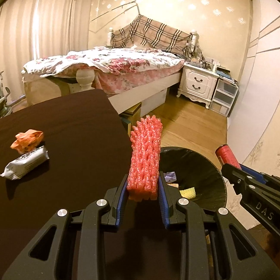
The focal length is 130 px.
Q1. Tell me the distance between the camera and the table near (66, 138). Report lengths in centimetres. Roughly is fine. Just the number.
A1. 21

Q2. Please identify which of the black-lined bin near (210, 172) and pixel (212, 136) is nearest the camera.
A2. black-lined bin near (210, 172)

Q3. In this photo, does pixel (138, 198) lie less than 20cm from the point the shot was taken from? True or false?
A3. true

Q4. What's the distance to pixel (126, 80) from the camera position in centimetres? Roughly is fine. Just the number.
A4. 82

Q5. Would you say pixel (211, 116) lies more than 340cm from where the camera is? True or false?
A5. false

